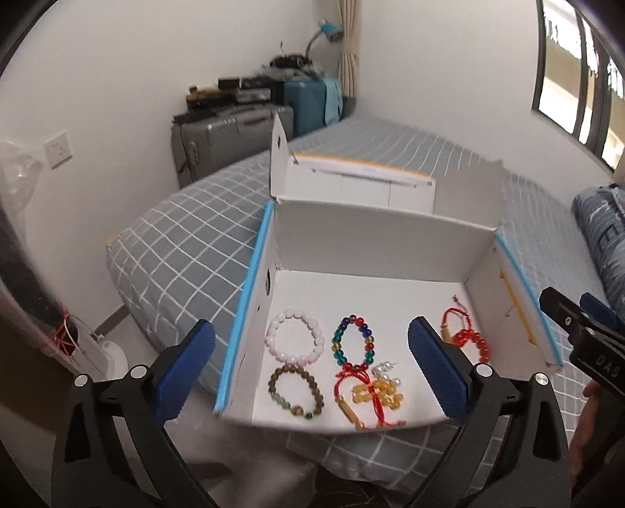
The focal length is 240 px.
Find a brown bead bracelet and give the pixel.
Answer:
(297, 393)

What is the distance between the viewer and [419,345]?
9.7 cm

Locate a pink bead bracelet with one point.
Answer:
(295, 336)

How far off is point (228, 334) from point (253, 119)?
749mm

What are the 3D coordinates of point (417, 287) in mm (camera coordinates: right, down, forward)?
(168, 48, 349)

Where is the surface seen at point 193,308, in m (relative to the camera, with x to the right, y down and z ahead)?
(-0.159, 0.069, 0.294)

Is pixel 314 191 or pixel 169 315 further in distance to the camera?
pixel 314 191

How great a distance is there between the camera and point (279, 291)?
1.064 ft

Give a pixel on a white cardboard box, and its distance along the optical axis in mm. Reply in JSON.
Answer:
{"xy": [375, 250], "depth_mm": 322}

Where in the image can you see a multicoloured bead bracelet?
[354, 338]

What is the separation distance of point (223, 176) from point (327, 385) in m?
0.526

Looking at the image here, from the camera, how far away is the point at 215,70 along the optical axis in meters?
0.688

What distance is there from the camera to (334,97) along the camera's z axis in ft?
3.319

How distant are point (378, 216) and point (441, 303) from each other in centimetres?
17.6

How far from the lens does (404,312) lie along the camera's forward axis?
314mm

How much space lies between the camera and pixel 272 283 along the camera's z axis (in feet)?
1.027

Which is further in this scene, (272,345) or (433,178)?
(433,178)

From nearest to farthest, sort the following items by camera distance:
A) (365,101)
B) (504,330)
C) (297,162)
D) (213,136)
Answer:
(504,330) → (297,162) → (213,136) → (365,101)

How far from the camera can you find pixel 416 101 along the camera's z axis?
98.3 centimetres

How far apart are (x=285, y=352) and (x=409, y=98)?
4.328 ft

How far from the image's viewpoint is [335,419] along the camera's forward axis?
0.207 metres
